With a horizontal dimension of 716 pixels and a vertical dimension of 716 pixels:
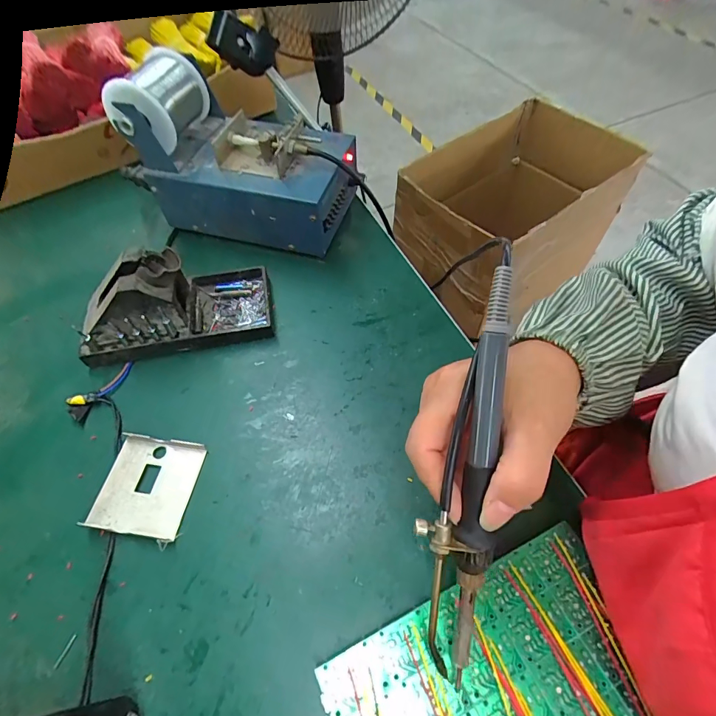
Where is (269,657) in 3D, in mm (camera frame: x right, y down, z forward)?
(-52, 178, 247)

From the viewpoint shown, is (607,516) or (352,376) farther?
(352,376)

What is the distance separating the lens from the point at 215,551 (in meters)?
0.280

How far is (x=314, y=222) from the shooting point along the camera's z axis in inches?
15.56

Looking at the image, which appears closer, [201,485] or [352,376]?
[201,485]

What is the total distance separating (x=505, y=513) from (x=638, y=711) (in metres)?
0.140

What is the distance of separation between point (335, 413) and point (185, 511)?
0.419 feet

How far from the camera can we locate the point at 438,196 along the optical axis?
1118 mm

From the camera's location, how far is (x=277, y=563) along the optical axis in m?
0.274

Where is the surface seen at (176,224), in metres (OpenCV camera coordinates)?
(-0.201, -0.148, 0.460)

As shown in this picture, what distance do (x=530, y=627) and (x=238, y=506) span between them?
0.651 ft

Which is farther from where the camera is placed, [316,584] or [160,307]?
[160,307]

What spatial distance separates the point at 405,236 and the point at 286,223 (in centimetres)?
59.2

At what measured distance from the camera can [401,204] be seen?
894mm

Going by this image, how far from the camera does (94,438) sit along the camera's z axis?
13.05 inches

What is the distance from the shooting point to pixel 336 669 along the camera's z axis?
0.230 m

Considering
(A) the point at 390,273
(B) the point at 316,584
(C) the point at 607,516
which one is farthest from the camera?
(A) the point at 390,273

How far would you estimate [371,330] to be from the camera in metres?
0.379

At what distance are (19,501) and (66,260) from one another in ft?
0.876

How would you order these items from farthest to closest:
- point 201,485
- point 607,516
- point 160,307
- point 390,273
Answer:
point 390,273, point 160,307, point 201,485, point 607,516

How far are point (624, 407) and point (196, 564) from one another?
29.6 cm

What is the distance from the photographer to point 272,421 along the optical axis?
0.333 metres

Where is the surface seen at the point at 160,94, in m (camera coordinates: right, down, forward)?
(-0.181, -0.241, 0.380)
